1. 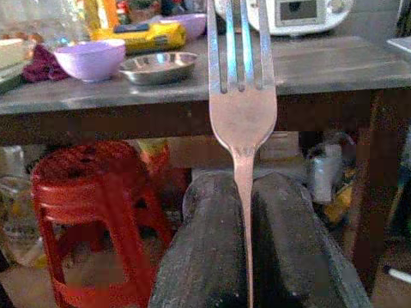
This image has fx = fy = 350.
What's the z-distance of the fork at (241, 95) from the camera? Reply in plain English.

The z-distance from the camera to the fork at (241, 95) is 11.6 centimeters.

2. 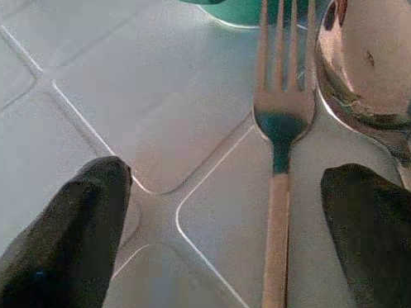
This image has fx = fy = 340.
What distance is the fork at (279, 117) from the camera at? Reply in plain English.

The range from the camera to the fork at (279, 117) is 12.2 centimeters.

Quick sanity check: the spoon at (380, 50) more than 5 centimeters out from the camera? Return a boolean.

true

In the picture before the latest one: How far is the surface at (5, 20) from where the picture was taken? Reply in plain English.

Seen from the camera, the surface at (5, 20) lies at a depth of 121.1 centimeters.

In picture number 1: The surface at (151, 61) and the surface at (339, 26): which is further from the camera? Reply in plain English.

Between the surface at (151, 61) and the surface at (339, 26), the one lying at greater depth is the surface at (339, 26).

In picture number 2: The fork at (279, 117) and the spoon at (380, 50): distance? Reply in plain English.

The actual distance between the fork at (279, 117) and the spoon at (380, 50) is close to 3.9 centimeters.

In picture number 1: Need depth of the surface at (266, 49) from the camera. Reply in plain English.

The surface at (266, 49) appears at a camera distance of 12.6 centimeters.

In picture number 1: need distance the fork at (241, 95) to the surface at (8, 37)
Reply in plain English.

As the crow flies, the fork at (241, 95) to the surface at (8, 37) is 121.6 centimeters.

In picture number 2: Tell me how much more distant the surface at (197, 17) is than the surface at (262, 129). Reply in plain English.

The offset in depth of the surface at (197, 17) relative to the surface at (262, 129) is 5.7 centimeters.

